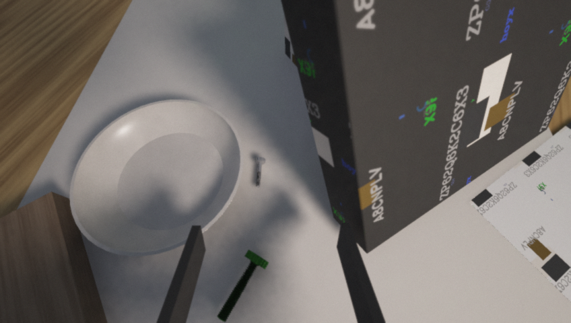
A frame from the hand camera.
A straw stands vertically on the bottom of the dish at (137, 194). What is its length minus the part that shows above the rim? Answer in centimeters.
1.8 cm.

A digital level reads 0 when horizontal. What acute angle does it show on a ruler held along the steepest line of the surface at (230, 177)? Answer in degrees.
44 deg.

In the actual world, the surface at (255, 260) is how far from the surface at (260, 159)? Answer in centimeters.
6.8 cm.

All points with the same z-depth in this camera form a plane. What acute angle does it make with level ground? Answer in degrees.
27 deg.

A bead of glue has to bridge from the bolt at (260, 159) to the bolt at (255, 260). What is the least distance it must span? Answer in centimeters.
4.2 cm.

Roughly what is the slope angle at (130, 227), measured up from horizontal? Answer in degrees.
38 deg.

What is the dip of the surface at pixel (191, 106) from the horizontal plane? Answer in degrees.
64 deg.

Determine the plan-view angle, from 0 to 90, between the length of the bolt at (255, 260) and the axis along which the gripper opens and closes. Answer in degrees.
58 deg.

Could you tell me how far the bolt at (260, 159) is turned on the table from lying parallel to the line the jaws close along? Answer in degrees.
86 deg.

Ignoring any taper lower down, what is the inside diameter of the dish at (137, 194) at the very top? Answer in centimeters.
10.6 cm.

